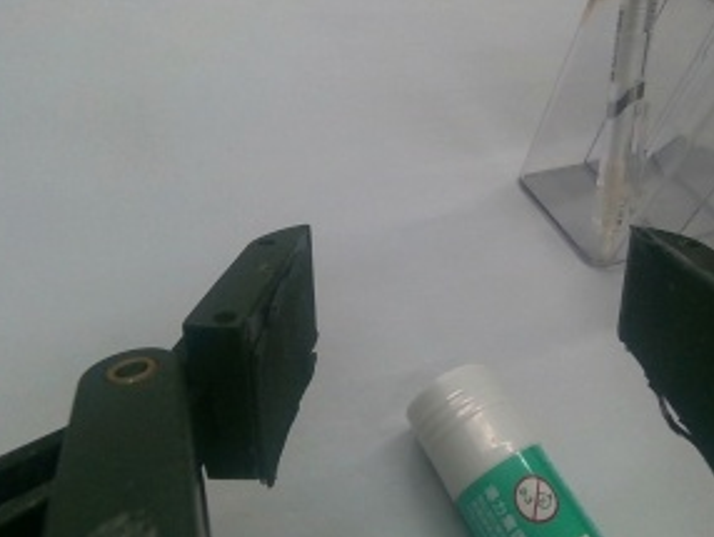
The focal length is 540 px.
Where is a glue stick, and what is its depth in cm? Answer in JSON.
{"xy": [513, 495], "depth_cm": 12.2}
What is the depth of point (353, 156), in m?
0.235
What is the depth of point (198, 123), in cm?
23.0
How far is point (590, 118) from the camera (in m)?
0.199
